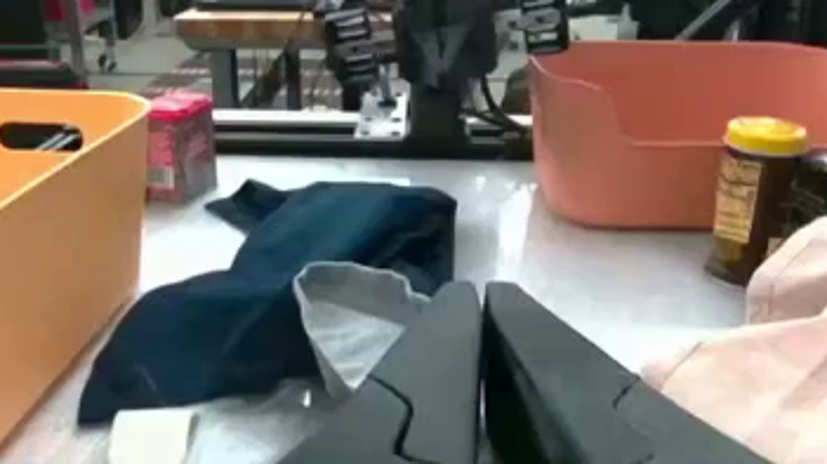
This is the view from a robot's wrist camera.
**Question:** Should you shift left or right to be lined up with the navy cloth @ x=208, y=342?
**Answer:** Left

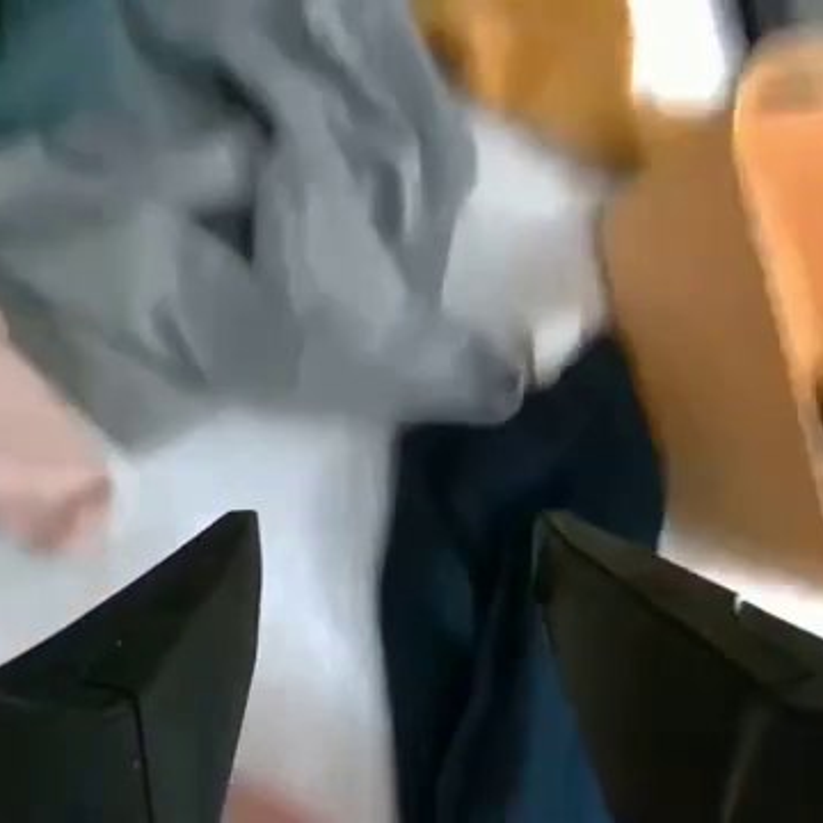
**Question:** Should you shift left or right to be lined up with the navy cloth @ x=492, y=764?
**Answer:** Right

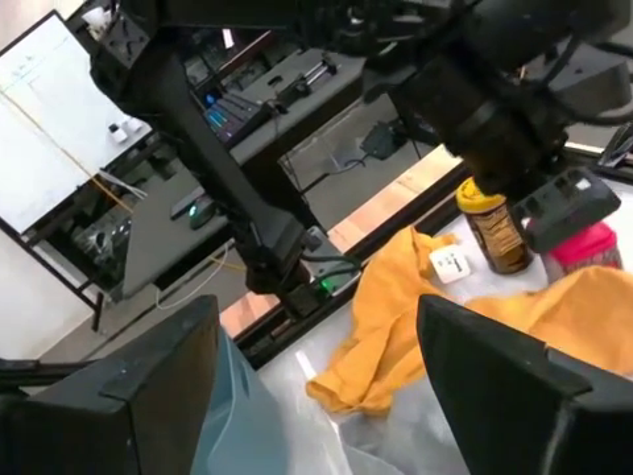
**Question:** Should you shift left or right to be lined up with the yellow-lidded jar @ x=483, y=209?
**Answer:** Right

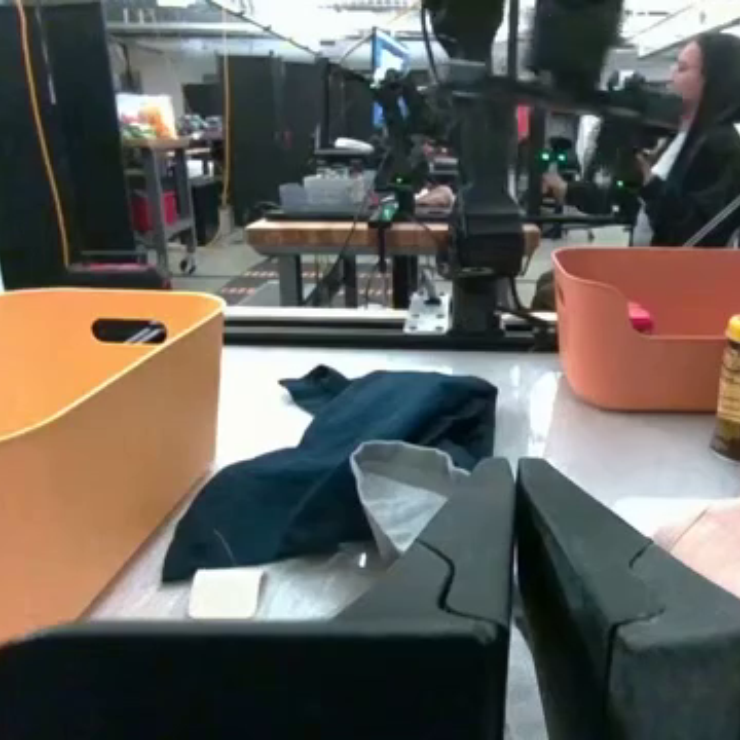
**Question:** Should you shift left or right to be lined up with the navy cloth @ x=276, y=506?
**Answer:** Left

